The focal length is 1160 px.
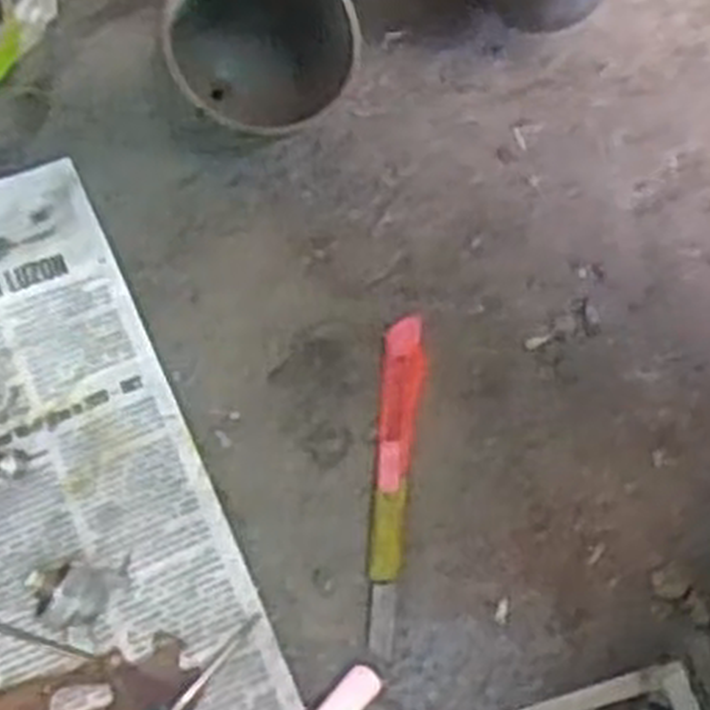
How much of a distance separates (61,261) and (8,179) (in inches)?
2.64

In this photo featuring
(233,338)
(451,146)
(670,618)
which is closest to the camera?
(670,618)

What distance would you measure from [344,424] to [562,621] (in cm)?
13.1

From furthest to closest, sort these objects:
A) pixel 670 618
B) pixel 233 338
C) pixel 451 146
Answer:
pixel 451 146 → pixel 233 338 → pixel 670 618

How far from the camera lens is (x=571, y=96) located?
642 millimetres

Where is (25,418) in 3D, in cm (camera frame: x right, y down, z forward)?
(-14.7, 2.9, 53.9)

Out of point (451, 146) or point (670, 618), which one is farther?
point (451, 146)

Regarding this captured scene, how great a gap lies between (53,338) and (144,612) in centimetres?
14.0

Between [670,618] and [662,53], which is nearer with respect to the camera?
[670,618]

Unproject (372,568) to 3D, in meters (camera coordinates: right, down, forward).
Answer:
(0.008, 0.091, 0.493)

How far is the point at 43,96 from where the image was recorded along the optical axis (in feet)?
2.096

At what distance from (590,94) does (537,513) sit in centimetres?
26.0

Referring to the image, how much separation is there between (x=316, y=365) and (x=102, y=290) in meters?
0.108

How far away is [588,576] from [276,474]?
14.6 cm

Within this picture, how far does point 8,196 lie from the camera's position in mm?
603

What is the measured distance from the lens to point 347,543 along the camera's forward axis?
507 millimetres

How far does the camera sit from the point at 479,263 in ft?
1.890

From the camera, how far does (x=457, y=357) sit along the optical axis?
547 mm

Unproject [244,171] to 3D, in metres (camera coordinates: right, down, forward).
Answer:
(-0.057, -0.096, 0.617)

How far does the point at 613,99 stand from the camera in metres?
0.641

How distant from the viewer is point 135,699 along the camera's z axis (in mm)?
473

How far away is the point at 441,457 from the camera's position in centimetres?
52.1

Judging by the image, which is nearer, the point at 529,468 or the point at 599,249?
the point at 529,468
